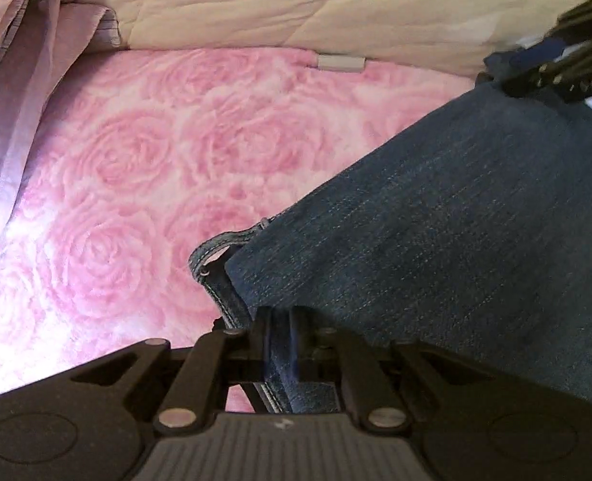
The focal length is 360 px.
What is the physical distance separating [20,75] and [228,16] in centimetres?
23.5

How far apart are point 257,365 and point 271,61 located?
11.52 inches

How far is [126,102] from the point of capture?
31.5 centimetres

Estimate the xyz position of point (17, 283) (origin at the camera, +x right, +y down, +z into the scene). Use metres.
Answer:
(-0.254, 0.039, 0.251)

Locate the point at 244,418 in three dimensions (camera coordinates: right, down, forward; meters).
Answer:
(-0.010, 0.035, 0.063)

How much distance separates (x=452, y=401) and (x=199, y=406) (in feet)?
0.167

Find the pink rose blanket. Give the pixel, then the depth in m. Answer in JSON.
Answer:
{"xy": [146, 172], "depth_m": 0.283}

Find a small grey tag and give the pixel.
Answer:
(341,62)

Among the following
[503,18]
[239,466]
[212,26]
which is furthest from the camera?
[212,26]

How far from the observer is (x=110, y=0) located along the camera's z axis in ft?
0.925

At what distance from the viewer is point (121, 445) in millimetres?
49

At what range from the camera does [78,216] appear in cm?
27.2

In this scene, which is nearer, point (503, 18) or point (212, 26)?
point (503, 18)

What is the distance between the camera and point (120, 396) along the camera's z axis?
63 mm

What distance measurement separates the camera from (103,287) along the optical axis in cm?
24.6

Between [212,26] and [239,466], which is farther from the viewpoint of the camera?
[212,26]

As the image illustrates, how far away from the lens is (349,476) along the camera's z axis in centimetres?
4.8

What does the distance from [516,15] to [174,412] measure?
0.330m

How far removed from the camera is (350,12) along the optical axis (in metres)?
0.255
